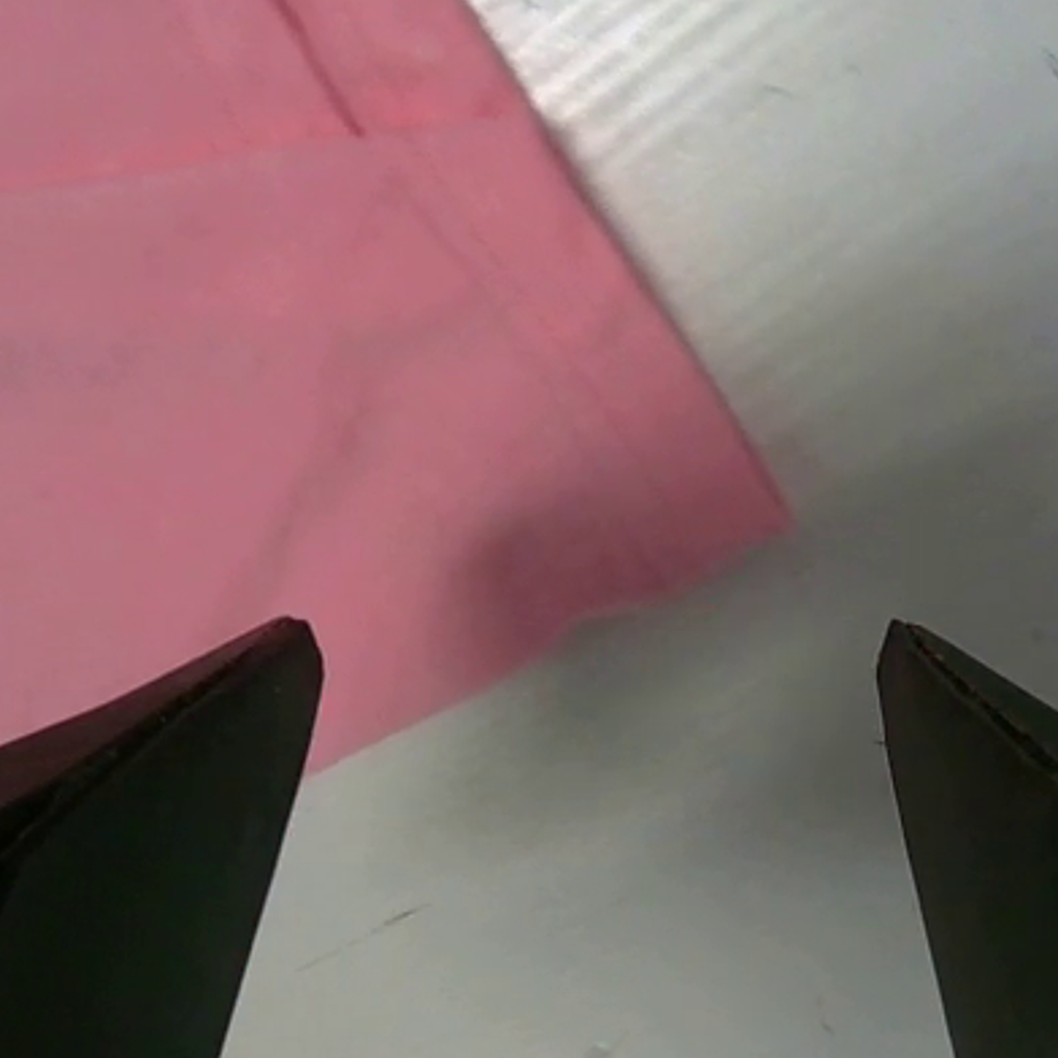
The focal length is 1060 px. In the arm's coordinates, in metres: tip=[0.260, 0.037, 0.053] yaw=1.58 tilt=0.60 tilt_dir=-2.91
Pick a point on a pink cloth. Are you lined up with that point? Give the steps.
Pink cloth: at (212, 307)
Where the gripper would land if lowered vertically: (641, 558)
Error right in the image: about -0.075 m
Error up in the image: about 0.043 m
Image right, in the arm's axes = (cos(yaw), sin(yaw)) = (cos(1.58), sin(1.58)) = (-0.009, 1.000)
Image up, in the arm's axes = (-sin(yaw), cos(yaw)) = (-1.000, -0.009)
Move = error right * image right + error up * image up = -0.075 * (-0.009, 1.000) + 0.043 * (-1.000, -0.009) = (-0.042, -0.075) m
Target = tip + move = (0.260, 0.037) + (-0.042, -0.075) = (0.218, -0.038) m
Length of the move = sqrt((-0.042)^2 + (-0.075)^2) = 0.086 m
Lined up (within 0.02 m)? 0.086 >= 0.02, so no
